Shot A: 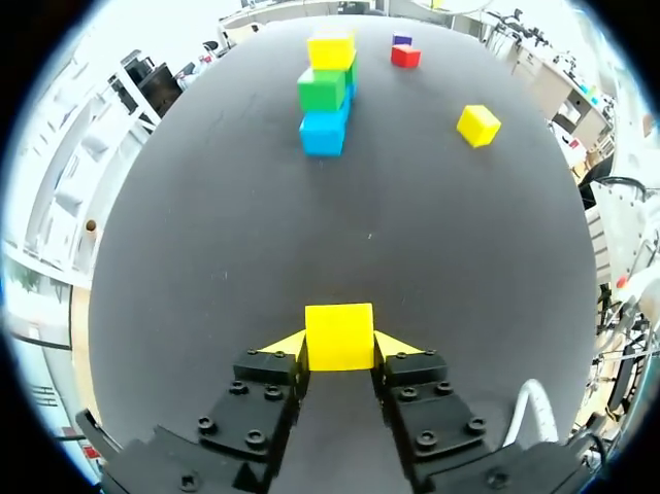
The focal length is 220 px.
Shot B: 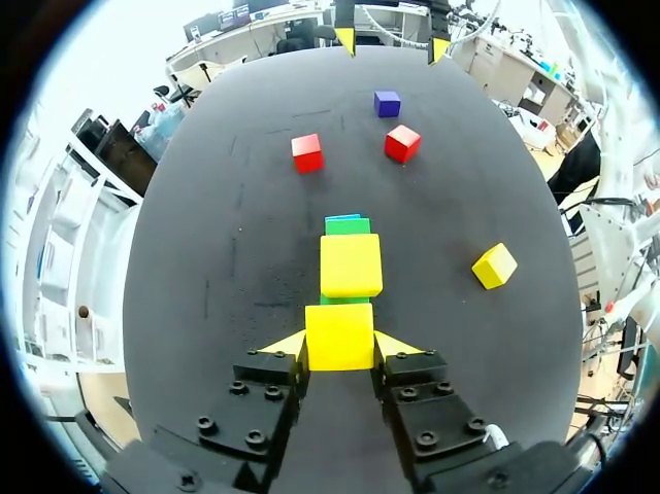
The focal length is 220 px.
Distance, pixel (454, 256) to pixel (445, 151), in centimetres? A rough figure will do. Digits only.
15
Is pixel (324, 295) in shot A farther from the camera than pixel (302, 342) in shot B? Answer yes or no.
Yes.
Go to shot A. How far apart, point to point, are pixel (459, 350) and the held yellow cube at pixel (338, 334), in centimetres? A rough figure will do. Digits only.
9
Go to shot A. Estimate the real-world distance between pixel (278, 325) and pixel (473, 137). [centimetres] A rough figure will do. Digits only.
24
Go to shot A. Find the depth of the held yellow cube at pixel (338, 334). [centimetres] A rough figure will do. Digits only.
10
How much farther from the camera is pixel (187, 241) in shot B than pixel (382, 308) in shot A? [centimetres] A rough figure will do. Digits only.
8
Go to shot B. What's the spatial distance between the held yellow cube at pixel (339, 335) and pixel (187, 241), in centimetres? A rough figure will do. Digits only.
23
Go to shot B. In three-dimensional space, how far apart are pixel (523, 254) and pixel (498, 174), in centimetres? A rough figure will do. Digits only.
12
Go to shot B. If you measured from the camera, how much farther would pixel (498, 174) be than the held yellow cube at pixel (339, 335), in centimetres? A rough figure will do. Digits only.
13
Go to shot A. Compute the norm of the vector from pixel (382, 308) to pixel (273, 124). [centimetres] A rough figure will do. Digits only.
20
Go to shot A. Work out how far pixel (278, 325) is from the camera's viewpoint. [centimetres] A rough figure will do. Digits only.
13
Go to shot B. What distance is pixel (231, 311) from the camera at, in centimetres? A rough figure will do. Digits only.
19
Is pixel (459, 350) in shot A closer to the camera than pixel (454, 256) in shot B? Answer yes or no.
Yes.
